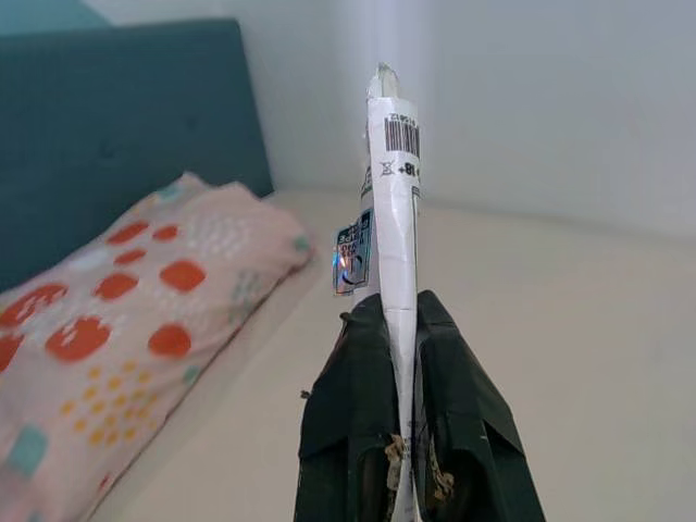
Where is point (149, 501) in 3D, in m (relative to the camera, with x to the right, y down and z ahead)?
(-0.225, 0.278, 0.493)

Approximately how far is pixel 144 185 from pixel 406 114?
876 millimetres

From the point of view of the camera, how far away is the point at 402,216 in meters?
0.112

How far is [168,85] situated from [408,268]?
3.109 feet

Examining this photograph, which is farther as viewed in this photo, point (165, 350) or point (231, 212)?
point (231, 212)

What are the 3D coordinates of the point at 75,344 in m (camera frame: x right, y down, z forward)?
(-0.341, 0.111, 0.546)

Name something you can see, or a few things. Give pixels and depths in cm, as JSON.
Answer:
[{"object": "thin white package", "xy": [388, 196], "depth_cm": 11.5}]

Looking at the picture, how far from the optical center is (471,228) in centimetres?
88.6

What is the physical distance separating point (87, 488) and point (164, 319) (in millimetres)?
211

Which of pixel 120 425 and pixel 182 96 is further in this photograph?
pixel 182 96

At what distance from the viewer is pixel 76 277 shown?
640 mm

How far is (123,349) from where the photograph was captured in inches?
21.91

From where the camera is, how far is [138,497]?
0.500 metres

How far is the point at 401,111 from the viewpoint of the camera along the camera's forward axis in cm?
12.8

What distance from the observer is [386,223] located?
0.363 feet

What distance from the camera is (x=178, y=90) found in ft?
3.013

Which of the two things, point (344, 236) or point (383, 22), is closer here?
point (344, 236)

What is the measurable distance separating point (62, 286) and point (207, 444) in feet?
1.021
